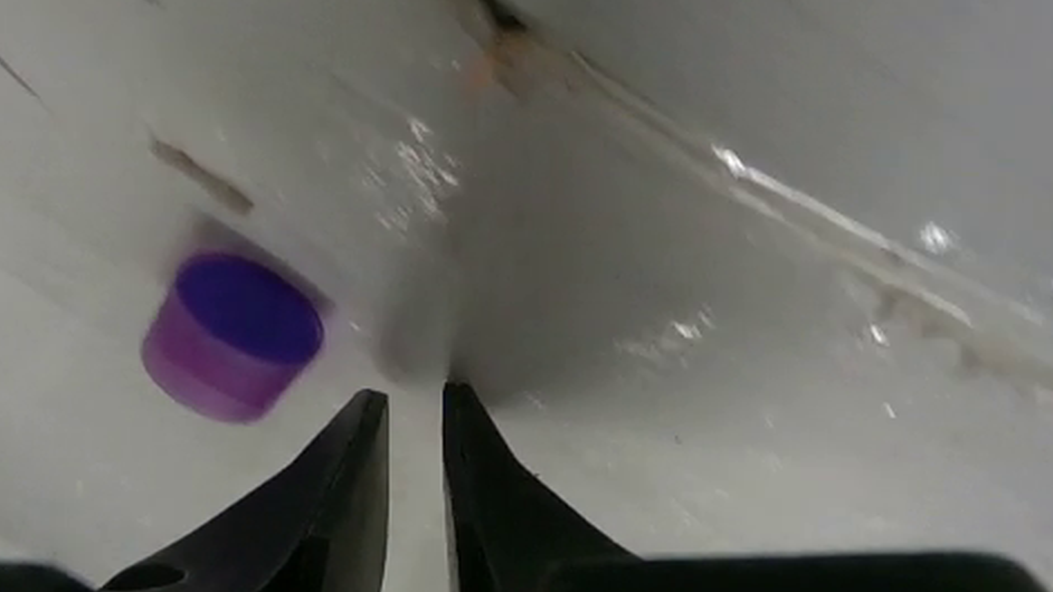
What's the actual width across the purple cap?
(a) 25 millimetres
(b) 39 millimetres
a

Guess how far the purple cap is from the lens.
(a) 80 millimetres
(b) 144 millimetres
b

